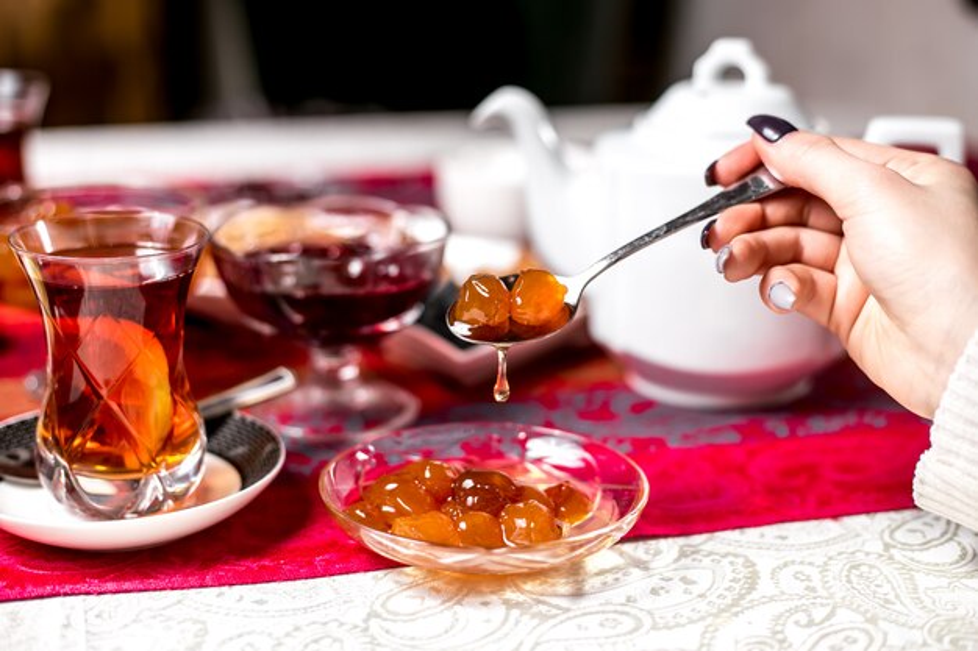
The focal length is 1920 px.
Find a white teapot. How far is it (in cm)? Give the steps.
Location: (678, 277)
Edges: (524, 89), (763, 403)
Apparent span = √((763 − 524)² + (403 − 89)²) = 395 px
Real span ≈ 15.0 cm
Distance = focal length × real span ÷ apparent span = 1920 × 15.0 ÷ 395 = 72.9 cm
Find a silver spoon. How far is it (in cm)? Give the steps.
Location: (658, 233)
Edges: (464, 339), (774, 177)
Apparent span = √((774 − 464)² + (339 − 177)²) = 350 px
Real span ≈ 12.1 cm
Distance = focal length × real span ÷ apparent span = 1920 × 12.1 ÷ 350 = 66.4 cm
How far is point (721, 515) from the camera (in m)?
0.653
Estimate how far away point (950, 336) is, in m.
0.616
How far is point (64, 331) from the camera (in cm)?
61.6
